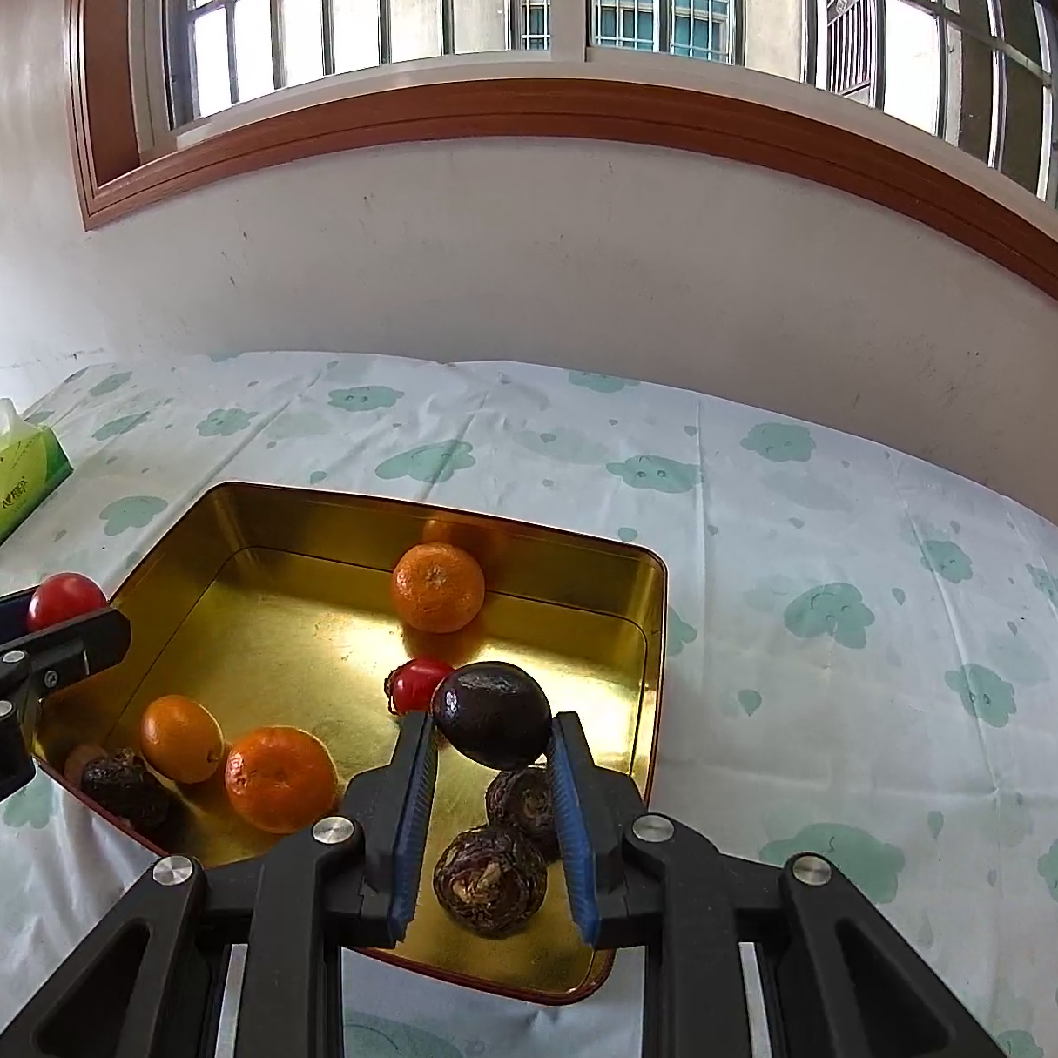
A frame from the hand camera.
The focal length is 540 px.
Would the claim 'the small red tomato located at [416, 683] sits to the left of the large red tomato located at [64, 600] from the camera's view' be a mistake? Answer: yes
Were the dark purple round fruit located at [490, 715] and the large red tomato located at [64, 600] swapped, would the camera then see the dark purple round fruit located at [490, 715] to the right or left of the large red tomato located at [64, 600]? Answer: left
